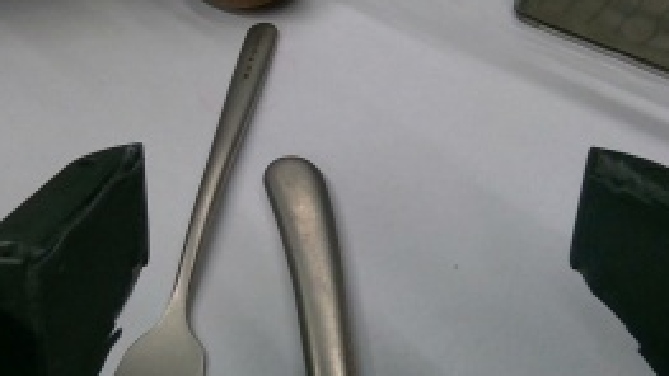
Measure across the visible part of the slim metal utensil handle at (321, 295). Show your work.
Real size ≈ 1.2 cm
Edges: (296, 301), (341, 292)
Size in the image = √((341 − 296)² + (301 − 292)²) = 46 px
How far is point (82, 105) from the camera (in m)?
0.215
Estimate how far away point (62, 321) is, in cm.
6.7
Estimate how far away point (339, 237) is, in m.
0.160
